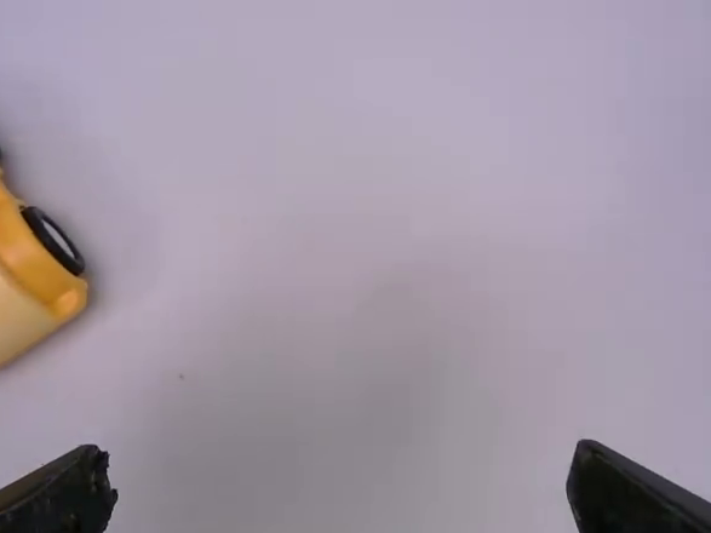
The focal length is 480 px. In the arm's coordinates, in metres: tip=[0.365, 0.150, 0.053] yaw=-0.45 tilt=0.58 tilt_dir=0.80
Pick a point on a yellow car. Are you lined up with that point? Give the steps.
Yellow car: pixel (15, 269)
Going straight down, the gripper lands at: (292, 409)
Offset right in the image ≈ -0.084 m
Offset up in the image ≈ 0.047 m
Image right, in the arm's axes = (cos(yaw), sin(yaw)) = (cos(-0.45), sin(-0.45)) = (0.900, -0.435)
Image up, in the arm's axes = (-sin(yaw), cos(yaw)) = (0.435, 0.900)
Move = offset right × image right + offset up × image up = -0.084 × (0.900, -0.435) + 0.047 × (0.435, 0.900) = (-0.055, 0.079) m
Target = tip + move = (0.365, 0.150) + (-0.055, 0.079) = (0.310, 0.229) m
Length of the move = √((-0.055)² + 0.079²) = 0.096 m
Lined up (within 0.02 m)? 0.096 ≥ 0.02, so no
